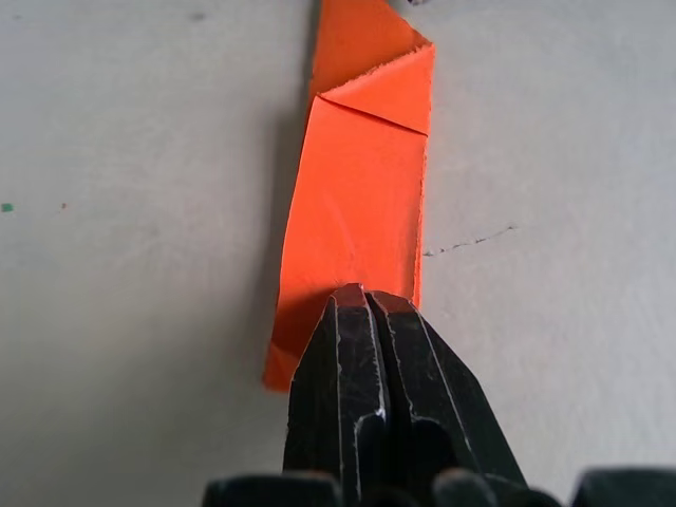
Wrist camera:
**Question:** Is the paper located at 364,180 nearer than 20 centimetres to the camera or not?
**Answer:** Yep

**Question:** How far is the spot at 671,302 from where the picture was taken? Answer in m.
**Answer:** Roughly 0.119 metres.

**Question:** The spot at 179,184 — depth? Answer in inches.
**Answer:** Approximately 4.6 inches.

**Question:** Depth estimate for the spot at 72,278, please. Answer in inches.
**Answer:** Around 4.1 inches.

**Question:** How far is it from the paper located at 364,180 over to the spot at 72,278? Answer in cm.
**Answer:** 8.1 centimetres or so.

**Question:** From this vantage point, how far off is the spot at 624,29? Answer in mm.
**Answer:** It's 157 millimetres away.

